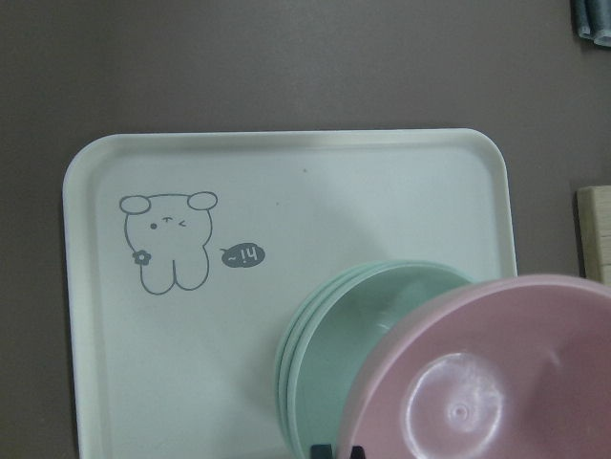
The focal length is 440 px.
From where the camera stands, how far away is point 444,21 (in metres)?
0.348

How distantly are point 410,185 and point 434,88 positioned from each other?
8.0cm

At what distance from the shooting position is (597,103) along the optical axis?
38.3cm

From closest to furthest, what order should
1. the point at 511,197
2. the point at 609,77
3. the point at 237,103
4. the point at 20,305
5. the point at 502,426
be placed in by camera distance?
1. the point at 502,426
2. the point at 20,305
3. the point at 237,103
4. the point at 511,197
5. the point at 609,77

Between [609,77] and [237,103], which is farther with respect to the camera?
[609,77]

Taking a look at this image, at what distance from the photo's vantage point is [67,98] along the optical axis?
0.273 m

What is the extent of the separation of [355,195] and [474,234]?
101mm

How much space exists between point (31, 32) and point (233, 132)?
134mm

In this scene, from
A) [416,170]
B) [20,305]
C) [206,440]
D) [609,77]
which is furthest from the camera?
[609,77]

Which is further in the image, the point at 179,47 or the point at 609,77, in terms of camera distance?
the point at 609,77

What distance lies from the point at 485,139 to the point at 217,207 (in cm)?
20.9

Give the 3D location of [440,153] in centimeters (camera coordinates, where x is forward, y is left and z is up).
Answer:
(33.8, -10.2, 6.0)

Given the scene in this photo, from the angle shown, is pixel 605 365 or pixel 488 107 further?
pixel 488 107

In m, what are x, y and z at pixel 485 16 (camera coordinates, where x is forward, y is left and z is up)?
(0.358, -0.145, 0.174)

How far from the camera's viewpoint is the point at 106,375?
0.877 feet

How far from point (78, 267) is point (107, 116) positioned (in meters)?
0.095

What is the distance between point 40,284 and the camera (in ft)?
0.861

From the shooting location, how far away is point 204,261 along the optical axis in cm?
28.8

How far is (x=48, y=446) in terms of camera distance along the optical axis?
0.257 m

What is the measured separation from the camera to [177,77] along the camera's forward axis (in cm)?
29.2

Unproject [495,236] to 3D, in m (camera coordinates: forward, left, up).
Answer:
(0.345, -0.148, -0.004)

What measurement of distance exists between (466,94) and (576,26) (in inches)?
5.22

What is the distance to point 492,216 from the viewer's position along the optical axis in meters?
0.346
